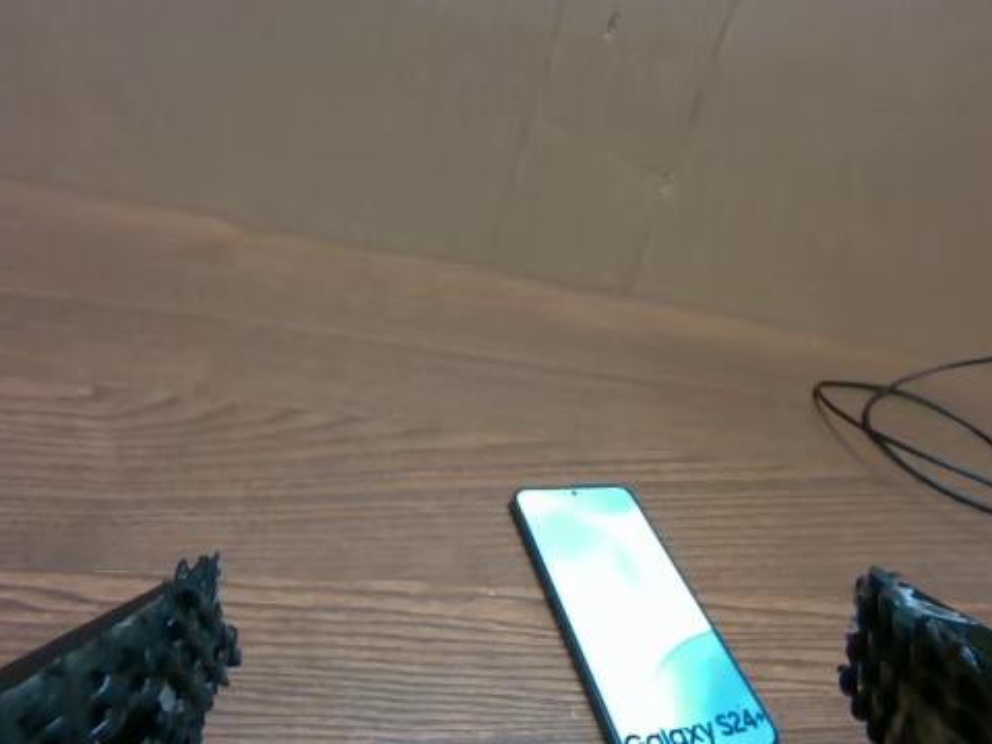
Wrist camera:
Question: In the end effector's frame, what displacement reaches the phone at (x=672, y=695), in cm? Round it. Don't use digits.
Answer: right by six centimetres / down by eighteen centimetres / forward by thirteen centimetres

